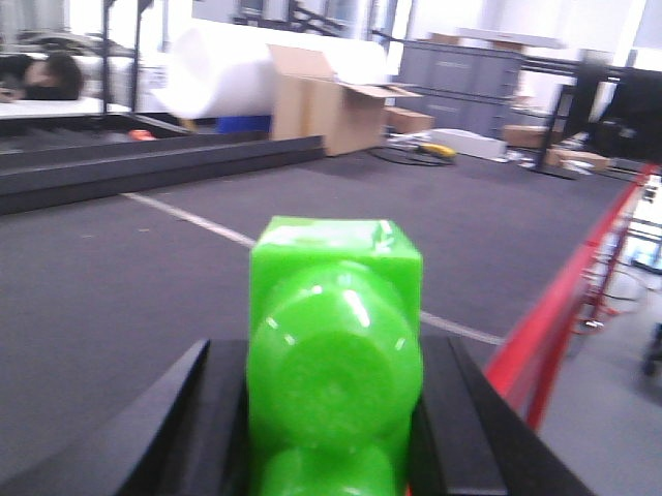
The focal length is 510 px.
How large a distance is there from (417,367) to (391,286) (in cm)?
1.7

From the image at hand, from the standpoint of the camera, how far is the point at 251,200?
129.7 centimetres

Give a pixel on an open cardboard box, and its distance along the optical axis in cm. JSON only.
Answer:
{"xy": [322, 109], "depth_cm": 183.9}

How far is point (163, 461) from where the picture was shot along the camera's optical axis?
3.41 inches

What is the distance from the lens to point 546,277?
1026 mm

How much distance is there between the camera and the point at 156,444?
0.273 ft

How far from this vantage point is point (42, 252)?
2.811 feet

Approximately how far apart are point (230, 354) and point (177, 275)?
0.775 meters

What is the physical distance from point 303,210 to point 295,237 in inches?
45.75

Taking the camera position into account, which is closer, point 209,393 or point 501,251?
point 209,393

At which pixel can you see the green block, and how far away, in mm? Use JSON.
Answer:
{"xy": [336, 342], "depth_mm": 89}

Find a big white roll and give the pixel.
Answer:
(222,67)

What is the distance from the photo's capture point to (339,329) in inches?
3.51

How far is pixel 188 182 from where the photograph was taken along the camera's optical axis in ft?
4.427

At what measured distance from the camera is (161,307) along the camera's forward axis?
74.0 centimetres

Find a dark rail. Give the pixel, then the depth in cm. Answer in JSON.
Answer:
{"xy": [156, 159], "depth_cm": 124.3}

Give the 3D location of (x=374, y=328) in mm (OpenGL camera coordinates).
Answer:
(10, -18, -91)

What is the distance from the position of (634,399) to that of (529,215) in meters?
1.241

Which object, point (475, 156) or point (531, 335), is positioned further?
point (475, 156)

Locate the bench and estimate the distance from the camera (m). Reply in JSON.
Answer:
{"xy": [125, 280], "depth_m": 0.801}

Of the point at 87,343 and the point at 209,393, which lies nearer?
the point at 209,393

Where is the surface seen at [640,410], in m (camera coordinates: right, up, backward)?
(1.290, -0.746, -2.057)
